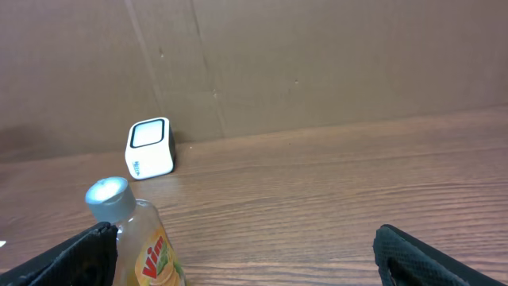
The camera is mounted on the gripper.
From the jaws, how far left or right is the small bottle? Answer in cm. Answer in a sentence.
The left/right gap between the gripper fingers and the small bottle measures 8.5 centimeters left.
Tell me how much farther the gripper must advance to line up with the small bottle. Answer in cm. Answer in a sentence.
Along the gripper's pointing direction, the small bottle lies ahead of the fingertips by 7.6 centimeters.
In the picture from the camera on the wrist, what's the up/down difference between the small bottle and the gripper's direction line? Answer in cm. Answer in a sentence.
Aligning the fingers with the small bottle, as seen in the wrist camera, takes a vertical move of 11.1 centimeters down.
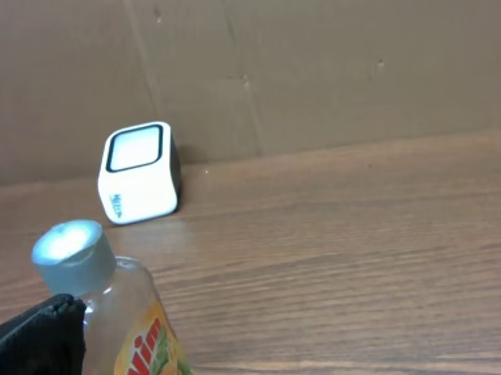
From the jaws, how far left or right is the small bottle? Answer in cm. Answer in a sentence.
The left/right gap between the gripper fingers and the small bottle measures 8.5 centimeters left.
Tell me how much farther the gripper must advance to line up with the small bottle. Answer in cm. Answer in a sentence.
Along the gripper's pointing direction, the small bottle lies ahead of the fingertips by 7.7 centimeters.
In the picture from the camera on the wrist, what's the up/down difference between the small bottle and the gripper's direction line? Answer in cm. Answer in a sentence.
Aligning the fingers with the small bottle, as seen in the wrist camera, takes a vertical move of 11.0 centimeters down.
